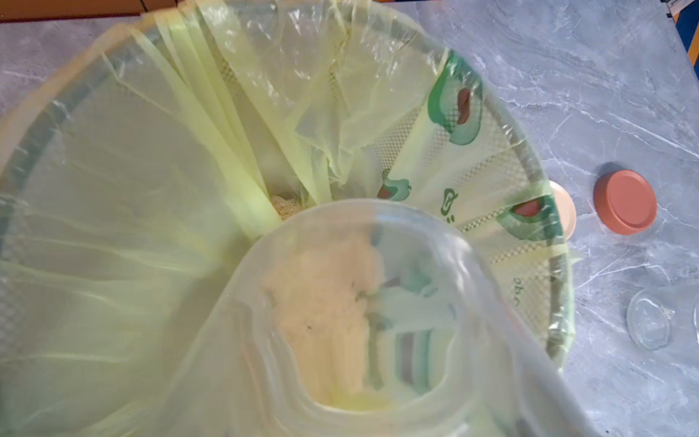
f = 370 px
Of the spot at column 357, row 47 and the spot at column 123, row 84, nearest the camera position is the spot at column 123, row 84.
From the viewpoint of this photo, the spot at column 427, row 159 is 0.247 metres away.
Seen from the camera, of the spot at column 24, row 56 and the spot at column 617, row 69 the further one is the spot at column 617, row 69.
The distance between the lens and the spot at column 187, row 178 is 0.201 metres.
The distance between the lens and the spot at column 653, row 292 is 0.471 metres.
